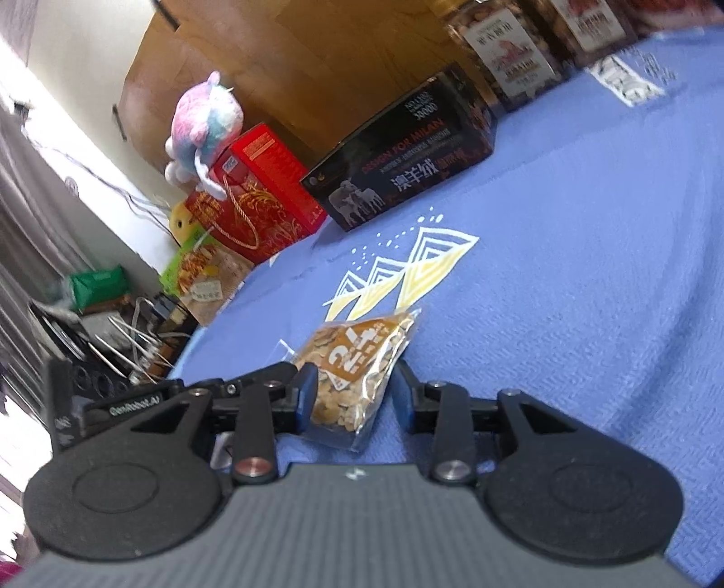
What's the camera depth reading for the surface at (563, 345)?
Roughly 4.2 inches.
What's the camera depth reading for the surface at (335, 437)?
Roughly 5.3 inches.
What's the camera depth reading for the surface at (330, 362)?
Roughly 6.3 inches.
